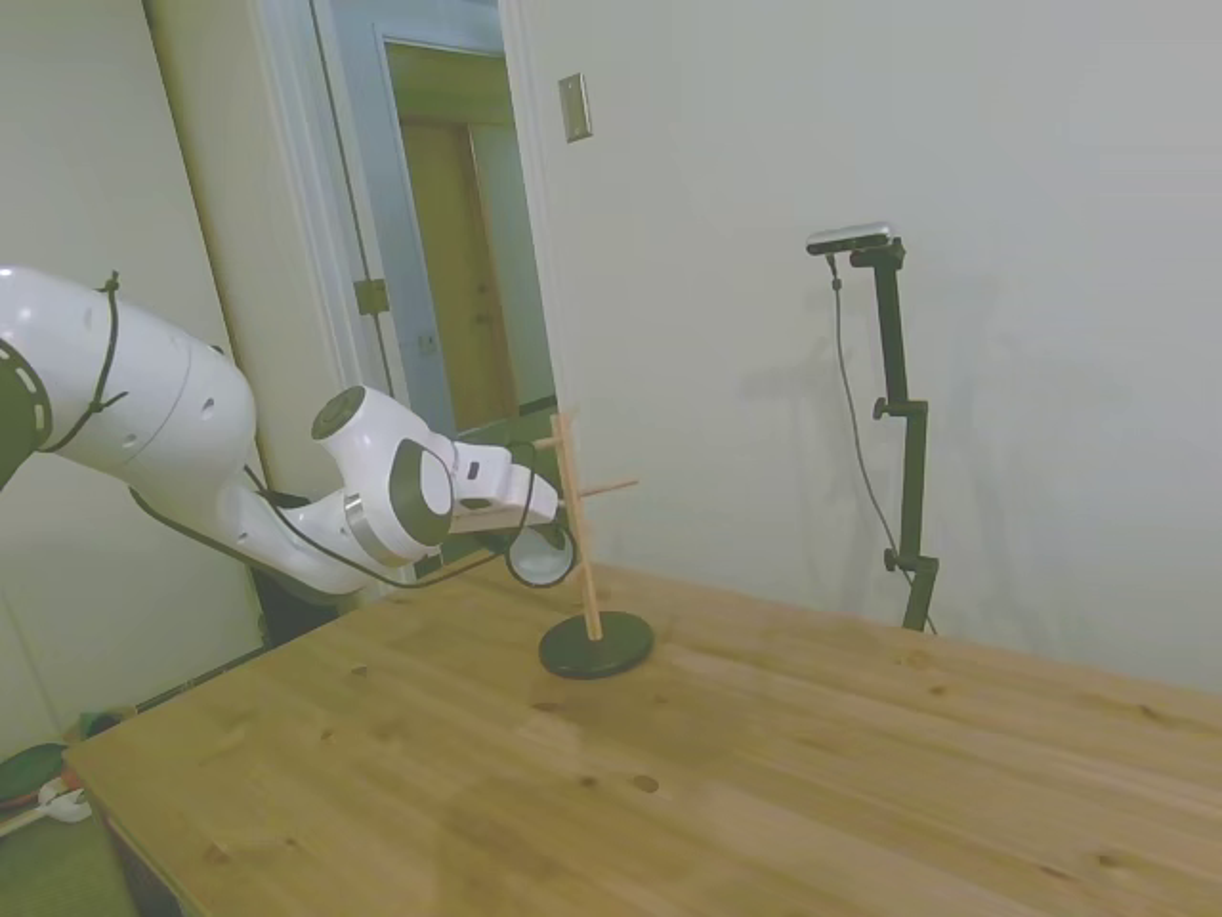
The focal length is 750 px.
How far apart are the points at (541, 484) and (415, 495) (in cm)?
18.1
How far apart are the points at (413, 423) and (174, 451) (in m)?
0.268
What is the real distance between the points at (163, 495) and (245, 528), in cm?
11.5
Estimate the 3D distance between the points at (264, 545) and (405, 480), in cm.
13.7
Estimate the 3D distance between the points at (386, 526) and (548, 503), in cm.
21.3
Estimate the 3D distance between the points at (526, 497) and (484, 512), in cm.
7.3
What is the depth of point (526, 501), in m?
0.812
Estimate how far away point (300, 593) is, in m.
0.720
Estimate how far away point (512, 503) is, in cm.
80.9
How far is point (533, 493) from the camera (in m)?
0.823
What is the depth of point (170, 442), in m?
0.497
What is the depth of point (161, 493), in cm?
53.8
